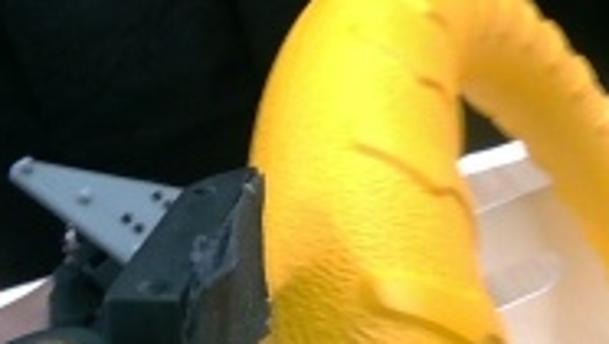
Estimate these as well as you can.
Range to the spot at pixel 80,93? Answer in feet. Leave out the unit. 4.3
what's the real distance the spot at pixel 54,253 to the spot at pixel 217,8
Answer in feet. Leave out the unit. 1.9
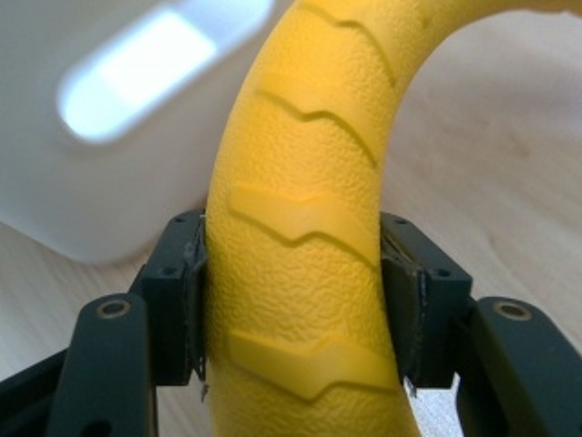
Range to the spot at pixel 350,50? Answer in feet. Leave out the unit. 0.3
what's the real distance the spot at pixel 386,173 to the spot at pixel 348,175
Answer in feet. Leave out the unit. 0.4
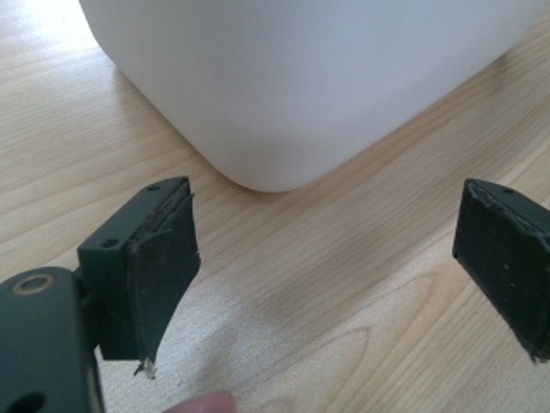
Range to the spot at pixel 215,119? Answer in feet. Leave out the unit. 0.5
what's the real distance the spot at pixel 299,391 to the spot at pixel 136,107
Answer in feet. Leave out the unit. 0.5
